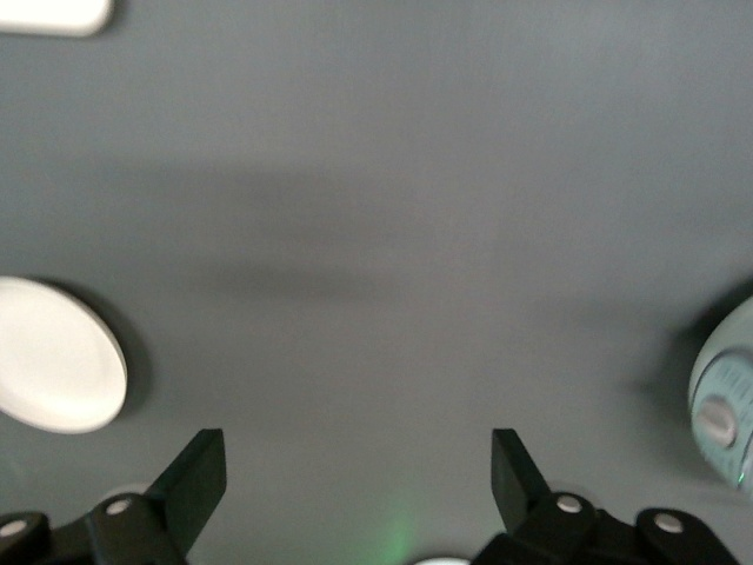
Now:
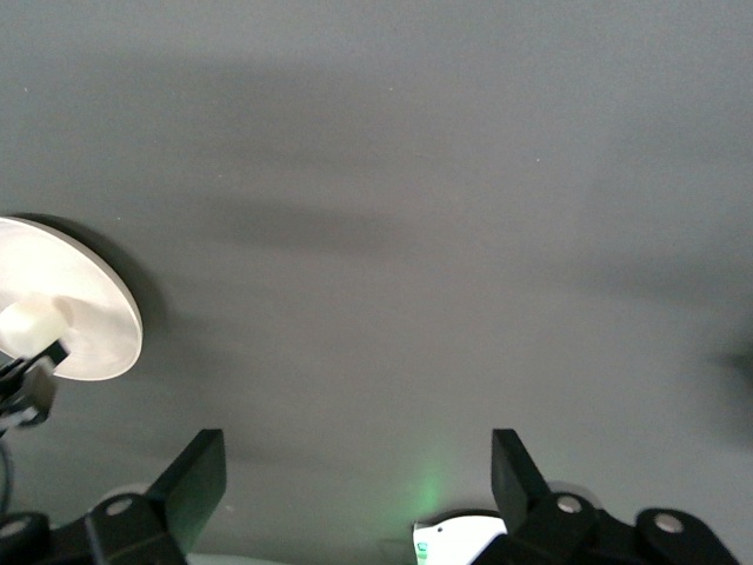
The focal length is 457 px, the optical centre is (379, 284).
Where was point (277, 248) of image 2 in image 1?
[245, 298]
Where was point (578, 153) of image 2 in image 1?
[481, 212]
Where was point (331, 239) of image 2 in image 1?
[290, 289]
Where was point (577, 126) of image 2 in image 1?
[477, 191]
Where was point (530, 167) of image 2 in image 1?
[445, 224]
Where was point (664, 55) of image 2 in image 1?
[532, 139]
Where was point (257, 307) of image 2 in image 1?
[229, 352]
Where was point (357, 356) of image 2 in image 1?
[318, 395]
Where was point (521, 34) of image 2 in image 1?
[425, 126]
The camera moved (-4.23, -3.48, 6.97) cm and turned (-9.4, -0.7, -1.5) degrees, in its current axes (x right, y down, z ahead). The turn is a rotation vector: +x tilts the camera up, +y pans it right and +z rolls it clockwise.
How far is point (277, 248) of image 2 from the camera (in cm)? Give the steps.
In image 1: (245, 298)
Lens distortion: small
Corrected for the turn = (245, 298) rotated by (9.4, 0.7, 1.5) degrees = (251, 219)
Parallax in y = 219 - 248 = -29 px
Pixels from centre = 219 - 284 = -65 px
Depth = (focal length × move down - pixels from centre × move ahead) / parallax = (457 × (-3.48) - (-65) × 6.97) / (-29) = (-1590.36 - (-453.05)) / (-29) = -1137.31 / (-29) = 39.2 cm
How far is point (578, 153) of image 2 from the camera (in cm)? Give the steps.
In image 1: (481, 212)
Lens distortion: small
Corrected for the turn = (481, 212) rotated by (9.4, 0.7, 1.5) degrees = (494, 135)
Parallax in x = 494 - 578 = -84 px
Pixels from centre = 494 - 379 = 115 px
Depth = (focal length × move right - pixels from centre × move ahead) / parallax = (457 × (-4.23) - 115 × 6.97) / (-84) = (-1933.11 - 801.55) / (-84) = -2734.66 / (-84) = 32.6 cm
